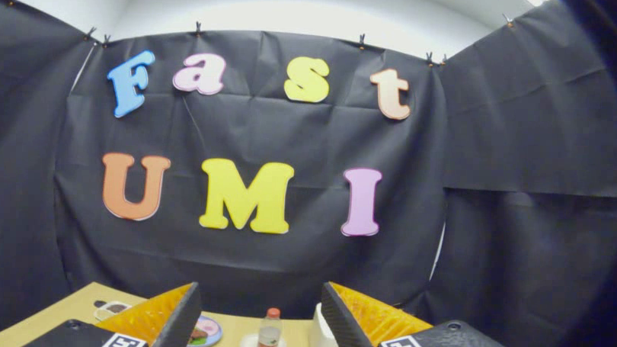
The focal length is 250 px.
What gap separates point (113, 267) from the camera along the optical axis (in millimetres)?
741

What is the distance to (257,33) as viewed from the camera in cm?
100.3

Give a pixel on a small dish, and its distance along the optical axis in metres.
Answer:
[111,308], 0.512 metres

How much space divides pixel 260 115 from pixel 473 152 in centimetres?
91.5

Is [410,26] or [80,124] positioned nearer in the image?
[80,124]

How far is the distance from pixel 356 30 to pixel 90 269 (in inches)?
77.06

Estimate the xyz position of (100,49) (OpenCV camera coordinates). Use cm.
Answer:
(-108.5, -82.5, 79.4)

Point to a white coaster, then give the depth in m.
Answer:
(250,346), 0.557 m

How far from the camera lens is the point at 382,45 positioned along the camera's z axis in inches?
44.52

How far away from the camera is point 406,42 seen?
3.815ft

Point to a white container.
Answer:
[323, 343]

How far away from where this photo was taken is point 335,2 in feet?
3.711

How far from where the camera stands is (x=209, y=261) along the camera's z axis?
85.4 cm

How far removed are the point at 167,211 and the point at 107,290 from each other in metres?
0.508

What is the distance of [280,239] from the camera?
92.3 centimetres

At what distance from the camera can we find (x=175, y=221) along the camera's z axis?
0.850 meters

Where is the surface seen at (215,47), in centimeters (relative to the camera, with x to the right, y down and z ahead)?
(-40.7, -69.5, 95.9)

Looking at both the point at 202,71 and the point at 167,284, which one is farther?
the point at 202,71

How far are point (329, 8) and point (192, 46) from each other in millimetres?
821
